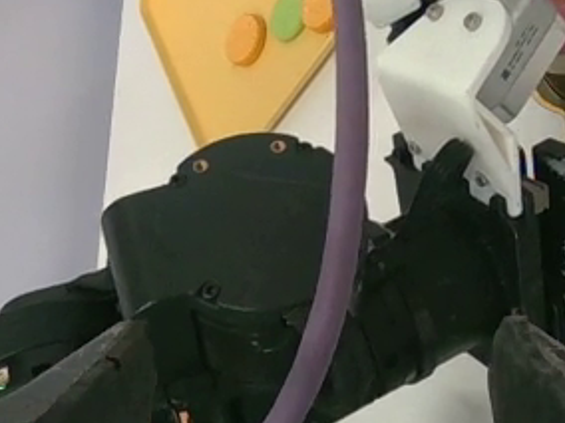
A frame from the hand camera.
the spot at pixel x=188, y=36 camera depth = 35 inches
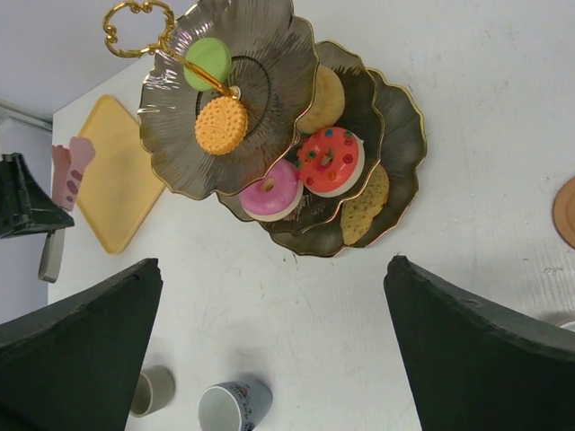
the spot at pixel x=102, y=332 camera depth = 4 inches
